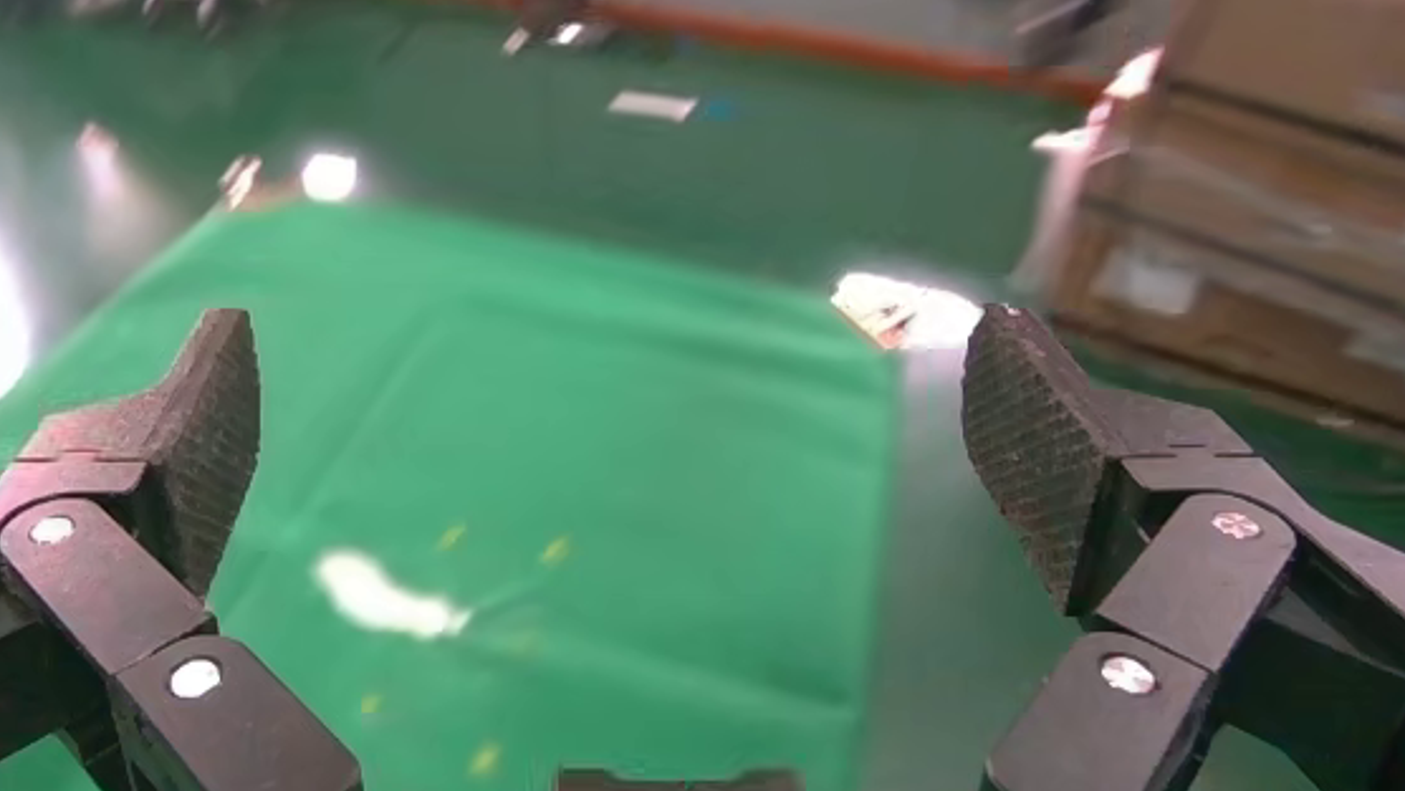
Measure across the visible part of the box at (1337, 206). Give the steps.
Physical size ~ 10.4 cm
Opposite edges: (1313, 279), (1357, 147)
Size in pixels = sqrt((1357 - 1313)**2 + (279 - 147)**2) = 139 px
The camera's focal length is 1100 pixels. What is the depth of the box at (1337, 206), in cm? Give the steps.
Distance from the camera = focal length * physical size / size in pixels = 1100 * 10.4 / 139 = 82.3 cm
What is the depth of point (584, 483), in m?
0.705
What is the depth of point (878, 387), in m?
0.803
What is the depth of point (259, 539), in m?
0.655
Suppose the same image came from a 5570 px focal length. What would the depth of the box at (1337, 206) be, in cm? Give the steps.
Distance from the camera = focal length * physical size / size in pixels = 5570 * 10.4 / 139 = 416.7 cm
